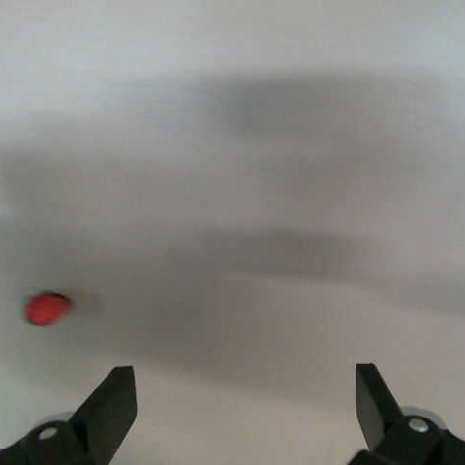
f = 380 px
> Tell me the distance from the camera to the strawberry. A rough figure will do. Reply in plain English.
Estimated at 345 mm.
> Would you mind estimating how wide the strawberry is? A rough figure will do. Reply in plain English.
Something like 40 mm.
